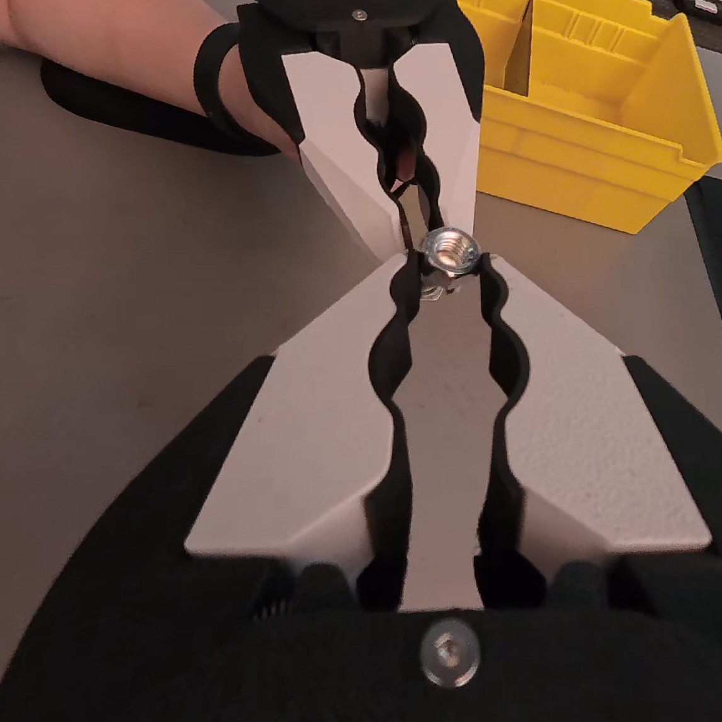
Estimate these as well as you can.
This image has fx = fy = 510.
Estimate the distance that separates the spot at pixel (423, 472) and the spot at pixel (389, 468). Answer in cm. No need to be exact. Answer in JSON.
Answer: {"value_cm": 23}
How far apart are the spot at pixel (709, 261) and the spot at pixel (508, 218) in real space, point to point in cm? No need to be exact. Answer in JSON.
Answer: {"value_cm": 19}
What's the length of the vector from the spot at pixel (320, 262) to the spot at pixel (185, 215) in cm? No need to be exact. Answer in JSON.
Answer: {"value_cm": 9}
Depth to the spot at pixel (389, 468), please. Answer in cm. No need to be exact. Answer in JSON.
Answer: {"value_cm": 8}
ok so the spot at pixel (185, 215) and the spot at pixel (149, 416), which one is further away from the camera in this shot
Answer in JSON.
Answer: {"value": "spot at pixel (185, 215)"}
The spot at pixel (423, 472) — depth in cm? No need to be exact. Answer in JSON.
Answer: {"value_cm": 30}
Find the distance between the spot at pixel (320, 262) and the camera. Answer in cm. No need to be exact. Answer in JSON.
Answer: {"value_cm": 35}
